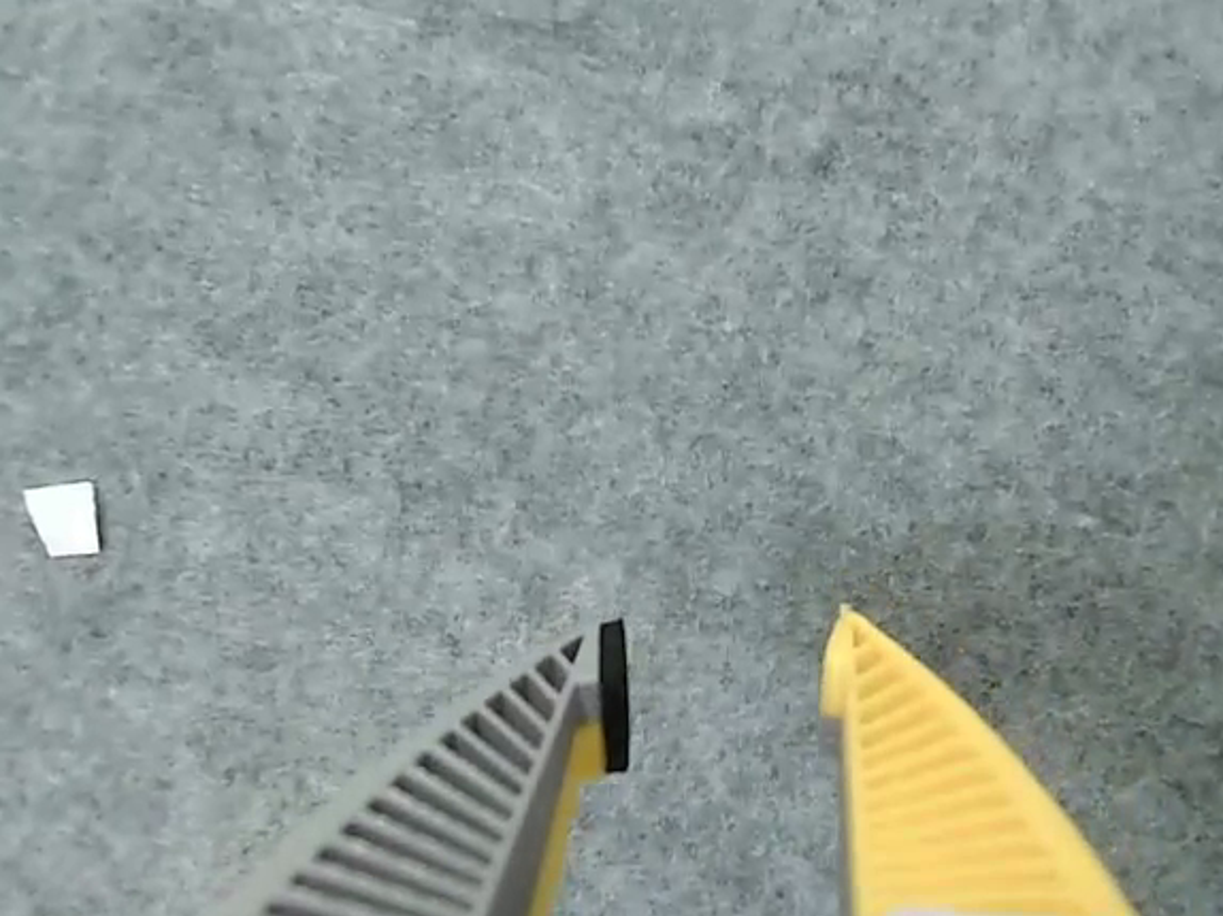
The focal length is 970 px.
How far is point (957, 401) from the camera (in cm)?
18.8
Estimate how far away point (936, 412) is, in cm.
18.8
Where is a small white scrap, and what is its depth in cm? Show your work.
Location: (62, 518)
Opposite edges: (58, 484), (66, 556)
Apparent size = √((66 - 58)² + (556 - 484)²) = 72 px
Physical size ≈ 1.4 cm
Depth = focal length · physical size / apparent size = 970 · 1.4 / 72 = 18.9 cm
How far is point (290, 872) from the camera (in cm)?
8.4
